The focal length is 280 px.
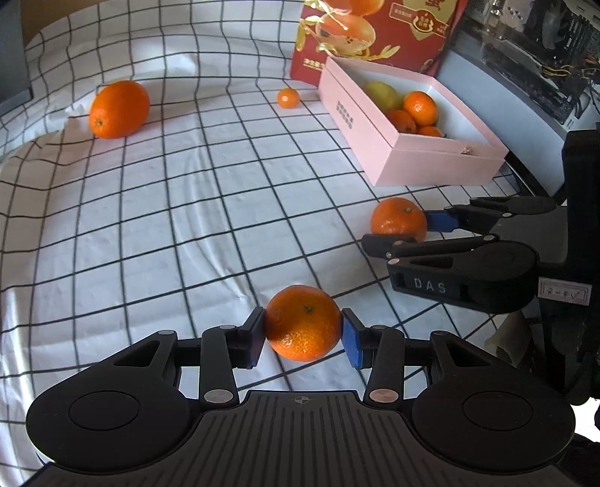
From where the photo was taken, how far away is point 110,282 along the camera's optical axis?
0.176m

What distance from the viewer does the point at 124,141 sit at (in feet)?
0.859

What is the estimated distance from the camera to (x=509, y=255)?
0.384 ft

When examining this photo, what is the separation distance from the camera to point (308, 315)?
126mm

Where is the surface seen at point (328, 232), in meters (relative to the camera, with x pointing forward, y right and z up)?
(0.234, 0.023, 0.013)

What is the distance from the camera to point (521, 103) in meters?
0.286

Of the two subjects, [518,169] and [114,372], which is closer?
[114,372]

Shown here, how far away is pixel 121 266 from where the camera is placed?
0.185 m

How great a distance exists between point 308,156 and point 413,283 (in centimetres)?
18.9

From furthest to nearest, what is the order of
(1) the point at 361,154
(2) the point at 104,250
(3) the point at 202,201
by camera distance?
1. (1) the point at 361,154
2. (3) the point at 202,201
3. (2) the point at 104,250

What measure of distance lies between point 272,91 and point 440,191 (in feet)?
0.878

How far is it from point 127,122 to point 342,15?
313mm

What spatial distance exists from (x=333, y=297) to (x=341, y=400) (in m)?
0.142

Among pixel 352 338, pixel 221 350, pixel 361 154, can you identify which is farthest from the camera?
pixel 361 154

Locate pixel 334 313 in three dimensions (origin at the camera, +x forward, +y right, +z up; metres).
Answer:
(0.133, 0.016, -0.031)

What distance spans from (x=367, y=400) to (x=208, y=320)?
0.140 metres

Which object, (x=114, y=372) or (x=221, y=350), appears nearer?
(x=114, y=372)

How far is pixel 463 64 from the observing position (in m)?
0.353

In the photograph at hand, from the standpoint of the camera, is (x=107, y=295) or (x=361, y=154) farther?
(x=361, y=154)

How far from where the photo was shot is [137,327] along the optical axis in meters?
0.163

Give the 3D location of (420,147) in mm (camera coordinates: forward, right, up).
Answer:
(240, 115, 96)

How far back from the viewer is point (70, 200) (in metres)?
0.208

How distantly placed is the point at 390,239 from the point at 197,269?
5.54 inches
